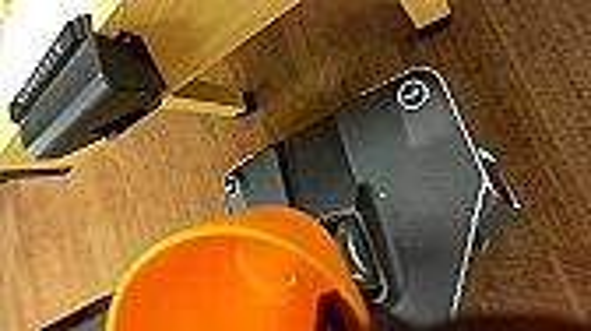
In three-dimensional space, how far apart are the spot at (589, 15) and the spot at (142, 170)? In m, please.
1.777 meters or so.
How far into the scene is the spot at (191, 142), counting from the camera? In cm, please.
I'd estimate 142.5 centimeters.
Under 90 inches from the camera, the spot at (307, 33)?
Yep.
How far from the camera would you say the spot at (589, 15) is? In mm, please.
664 millimeters or so.
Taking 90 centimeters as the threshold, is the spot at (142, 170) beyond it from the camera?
Yep.
